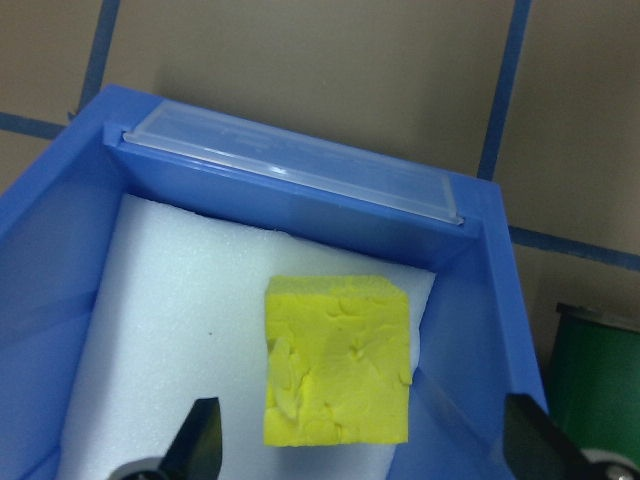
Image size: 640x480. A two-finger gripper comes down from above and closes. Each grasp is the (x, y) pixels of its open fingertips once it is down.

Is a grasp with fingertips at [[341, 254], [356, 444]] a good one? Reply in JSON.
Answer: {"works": true}

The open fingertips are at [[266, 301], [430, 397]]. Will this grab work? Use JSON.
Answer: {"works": false, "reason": "blocked"}

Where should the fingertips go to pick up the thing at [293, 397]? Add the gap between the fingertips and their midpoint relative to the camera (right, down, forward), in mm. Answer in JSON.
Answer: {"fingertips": [[312, 253], [352, 446]], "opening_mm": 89, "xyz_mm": [4, 49, 207]}

